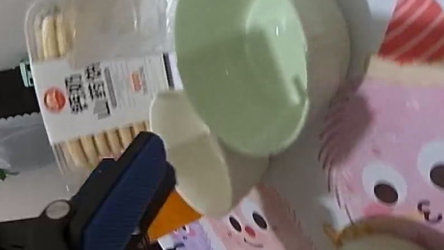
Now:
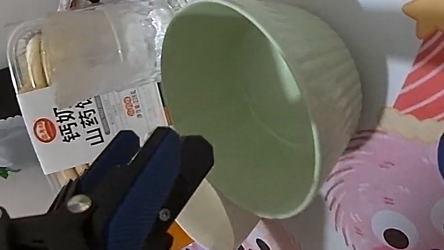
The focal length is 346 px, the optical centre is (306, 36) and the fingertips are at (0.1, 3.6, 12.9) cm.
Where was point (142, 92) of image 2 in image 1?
[150, 67]
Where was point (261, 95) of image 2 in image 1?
[262, 51]
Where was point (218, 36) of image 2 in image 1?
out of view
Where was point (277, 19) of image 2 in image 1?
out of view
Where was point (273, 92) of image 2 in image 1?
[273, 48]
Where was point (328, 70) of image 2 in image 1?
[322, 24]
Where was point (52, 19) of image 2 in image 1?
out of view
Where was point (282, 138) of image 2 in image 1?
[279, 91]
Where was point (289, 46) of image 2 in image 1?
[290, 0]
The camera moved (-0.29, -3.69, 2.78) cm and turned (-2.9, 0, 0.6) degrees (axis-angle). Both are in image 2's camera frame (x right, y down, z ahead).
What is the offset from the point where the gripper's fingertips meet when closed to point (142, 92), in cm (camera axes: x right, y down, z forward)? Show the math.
Match in image 1: (150, 67)
Lens distortion: significant, but it mostly cancels in the depth
With the camera's turn undone = (150, 67) rotated by (2.9, 0, -0.6) degrees = (151, 51)
Parallax in y = 51 - 92 = -41 px
Pixels from centre = 51 - 36 = 15 px
Depth = (focal length · move down - pixels from centre · move ahead) / parallax = (346 · (-3.69) - 15 · 2.78) / (-41) = (-1276.74 - 41.7) / (-41) = -1318.44 / (-41) = 32.2 cm
Right of the camera ≈ -16.7 cm
Down from the camera ≈ 5.7 cm
Offset = (right, down, depth) - fingertips = (-16.7, 5.7, 32.2) - (0.1, 3.6, 12.9) = (-16.8, 2.1, 19.3) cm
If I closed now, would that point be between the fingertips? no
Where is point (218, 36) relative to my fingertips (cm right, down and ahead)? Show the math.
Match in image 1: out of view, so can't triangulate
Depth by eye ≈ 19.6 cm
Right of the camera = (x - centre x) · depth / focal length = (218 - 306) · 19.6 / 346 = -5.0 cm
Down from the camera = (y - centre y) · depth / focal length = (36 - 36) · 19.6 / 346 = 0.0 cm
Offset = (right, down, depth) - fingertips = (-5.0, 0.0, 19.6) - (0.1, 3.6, 12.9) = (-5.1, -3.6, 6.7) cm
If I closed now, would that point be between the fingertips? no
